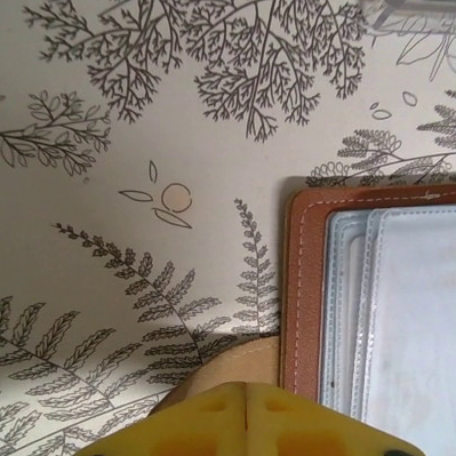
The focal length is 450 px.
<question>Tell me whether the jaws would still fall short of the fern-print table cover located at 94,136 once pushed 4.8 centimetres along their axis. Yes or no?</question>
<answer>No.</answer>
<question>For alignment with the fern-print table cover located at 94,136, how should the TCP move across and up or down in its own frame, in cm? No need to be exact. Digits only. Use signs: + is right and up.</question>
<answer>[-3, 5]</answer>
